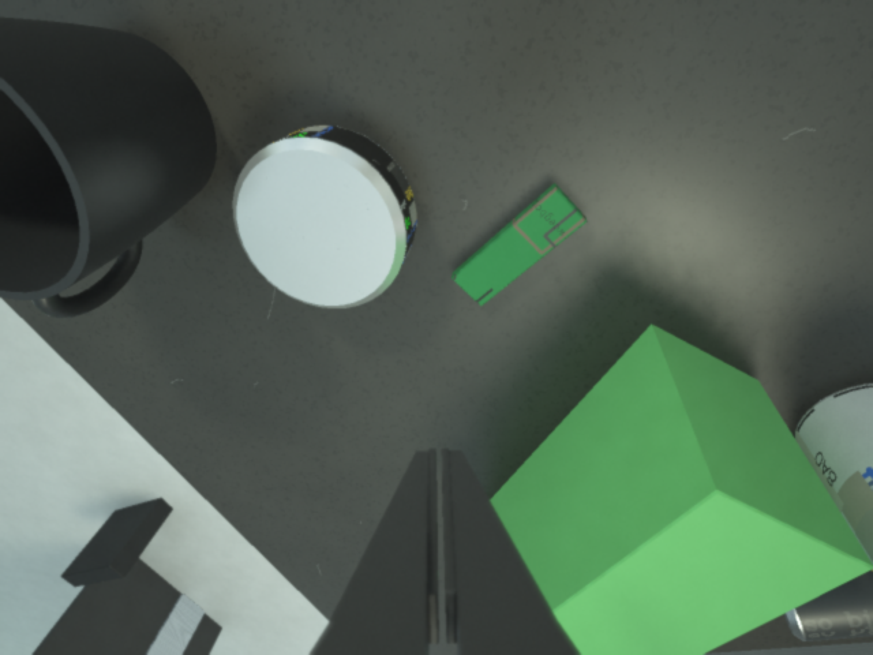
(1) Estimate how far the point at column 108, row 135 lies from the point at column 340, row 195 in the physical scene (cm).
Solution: 8.7 centimeters
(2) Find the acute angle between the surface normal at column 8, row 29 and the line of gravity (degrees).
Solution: 88°
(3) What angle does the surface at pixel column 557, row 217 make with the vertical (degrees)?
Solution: 90°
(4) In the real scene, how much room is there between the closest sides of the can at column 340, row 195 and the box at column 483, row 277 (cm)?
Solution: 2.6 centimeters
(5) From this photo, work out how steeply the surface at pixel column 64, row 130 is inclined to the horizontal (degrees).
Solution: 90°
